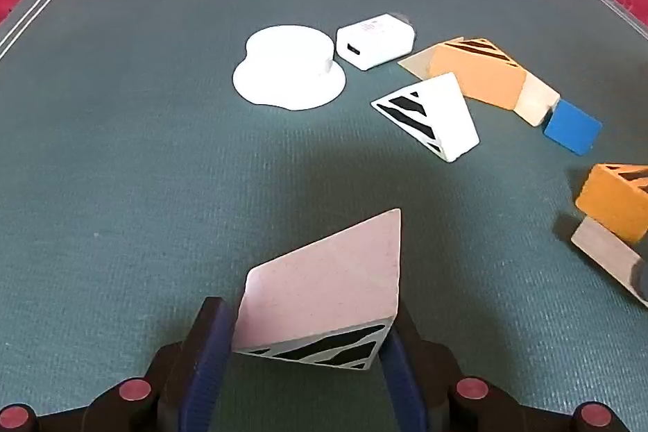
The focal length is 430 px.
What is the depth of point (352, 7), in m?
0.326
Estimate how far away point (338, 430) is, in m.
0.122
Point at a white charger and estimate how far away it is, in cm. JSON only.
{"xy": [374, 42], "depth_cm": 24.7}
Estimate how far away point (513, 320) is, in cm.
14.9
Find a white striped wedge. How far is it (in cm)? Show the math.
Pixel: (433, 114)
Endpoints: (411, 85), (440, 158)
Span in the image = √((440 − 411)² + (158 − 85)²) = 79 px
Real span ≈ 3.9 cm
Distance from the camera = focal length × real span ÷ span in the image = 430 × 3.9 ÷ 79 = 21.2 cm
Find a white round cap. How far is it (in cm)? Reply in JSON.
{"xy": [288, 66], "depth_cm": 21.8}
